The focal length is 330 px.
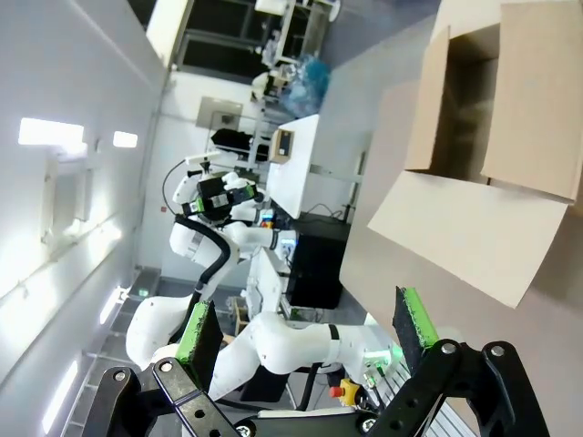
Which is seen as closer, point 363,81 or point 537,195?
point 537,195

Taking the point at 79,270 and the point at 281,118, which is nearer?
the point at 79,270

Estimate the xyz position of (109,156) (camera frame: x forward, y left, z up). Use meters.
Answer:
(2.819, 1.754, 0.661)

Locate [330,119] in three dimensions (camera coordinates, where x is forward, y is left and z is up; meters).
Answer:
(3.487, -0.415, 1.146)

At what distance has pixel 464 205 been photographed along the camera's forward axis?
40.8 cm

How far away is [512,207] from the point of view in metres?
0.33

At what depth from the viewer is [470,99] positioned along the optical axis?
52.4 cm

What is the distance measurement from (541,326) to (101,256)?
11.318 ft

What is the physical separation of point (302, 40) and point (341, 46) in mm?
774

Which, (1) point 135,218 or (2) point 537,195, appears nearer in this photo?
(2) point 537,195

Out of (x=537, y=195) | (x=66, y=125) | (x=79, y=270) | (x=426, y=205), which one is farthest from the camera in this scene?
(x=79, y=270)

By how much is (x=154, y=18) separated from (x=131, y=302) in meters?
3.73

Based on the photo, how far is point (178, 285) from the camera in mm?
4791

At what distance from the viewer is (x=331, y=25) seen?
393.5cm

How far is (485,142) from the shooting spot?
0.49 metres

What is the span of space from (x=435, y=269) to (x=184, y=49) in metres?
4.67

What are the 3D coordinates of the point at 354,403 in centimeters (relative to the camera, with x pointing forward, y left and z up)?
(93.5, -19.8, -56.7)

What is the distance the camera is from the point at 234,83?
435.2 centimetres

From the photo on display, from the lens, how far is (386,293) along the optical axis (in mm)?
740

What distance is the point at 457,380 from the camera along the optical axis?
0.287 ft

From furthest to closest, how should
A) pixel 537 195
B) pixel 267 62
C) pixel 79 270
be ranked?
pixel 267 62
pixel 79 270
pixel 537 195

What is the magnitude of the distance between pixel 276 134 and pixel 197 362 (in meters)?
1.94

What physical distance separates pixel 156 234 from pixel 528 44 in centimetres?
496.2
